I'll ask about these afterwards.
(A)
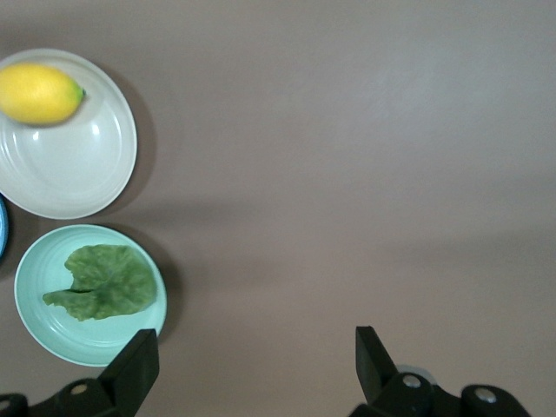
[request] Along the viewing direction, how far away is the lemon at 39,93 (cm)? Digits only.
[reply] 37.2
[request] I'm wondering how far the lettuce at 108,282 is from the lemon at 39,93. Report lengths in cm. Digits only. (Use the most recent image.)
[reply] 24.2
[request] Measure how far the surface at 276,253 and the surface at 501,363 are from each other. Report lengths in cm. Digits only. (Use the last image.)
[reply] 35.5
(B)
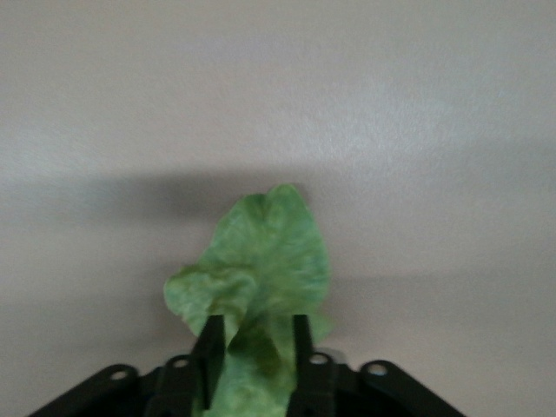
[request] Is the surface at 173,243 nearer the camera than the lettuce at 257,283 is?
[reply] no
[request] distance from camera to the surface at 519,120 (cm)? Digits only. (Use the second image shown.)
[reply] 18.8
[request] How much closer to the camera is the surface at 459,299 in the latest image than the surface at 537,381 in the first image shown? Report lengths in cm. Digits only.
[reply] 27.3
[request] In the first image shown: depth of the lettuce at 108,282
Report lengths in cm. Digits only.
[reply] 44.4
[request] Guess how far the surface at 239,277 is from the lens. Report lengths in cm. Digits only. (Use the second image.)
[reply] 16.5
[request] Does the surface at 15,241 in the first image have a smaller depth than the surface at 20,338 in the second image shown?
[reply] no
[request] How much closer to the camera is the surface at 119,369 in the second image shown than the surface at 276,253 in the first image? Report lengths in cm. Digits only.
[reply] 34.1
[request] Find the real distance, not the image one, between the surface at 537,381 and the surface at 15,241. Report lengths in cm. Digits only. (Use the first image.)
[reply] 75.4
